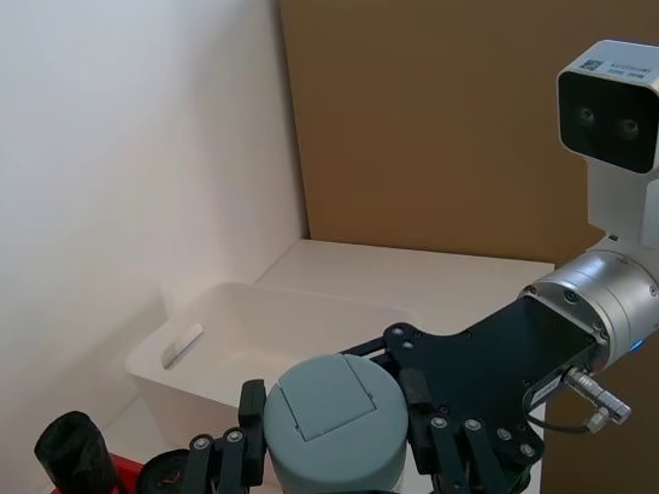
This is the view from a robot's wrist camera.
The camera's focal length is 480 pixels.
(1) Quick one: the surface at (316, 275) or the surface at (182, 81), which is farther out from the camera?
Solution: The surface at (316, 275).
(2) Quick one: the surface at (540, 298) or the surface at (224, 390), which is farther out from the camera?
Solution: The surface at (224, 390).
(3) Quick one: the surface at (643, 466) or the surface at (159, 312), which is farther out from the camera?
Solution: The surface at (643, 466).
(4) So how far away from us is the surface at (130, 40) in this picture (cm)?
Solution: 56.5 centimetres.
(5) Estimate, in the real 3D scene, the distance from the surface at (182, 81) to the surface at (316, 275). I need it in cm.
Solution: 39.9 centimetres.
